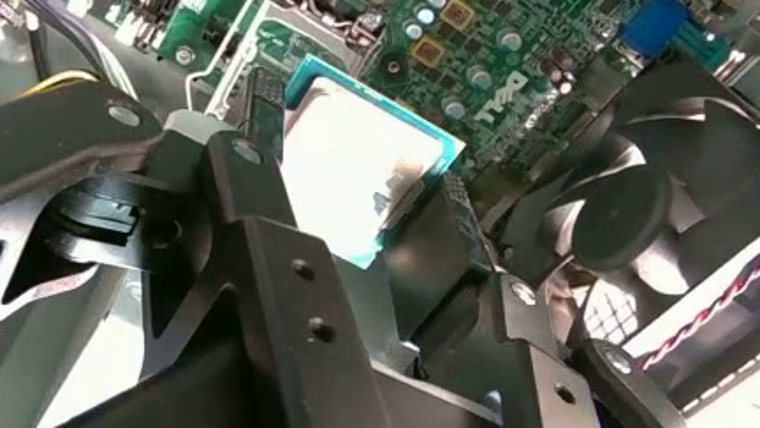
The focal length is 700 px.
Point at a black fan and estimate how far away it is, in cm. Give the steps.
Pixel: (678, 185)
Edges: (587, 273), (744, 109)
Size in pixels = √((744 - 587)² + (273 - 109)²) = 227 px
Physical size ≈ 6.3 cm
Depth = focal length · physical size / size in pixels = 700 · 6.3 / 227 = 19.4 cm
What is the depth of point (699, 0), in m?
0.26
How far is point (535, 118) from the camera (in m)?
0.30
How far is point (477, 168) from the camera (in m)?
0.31
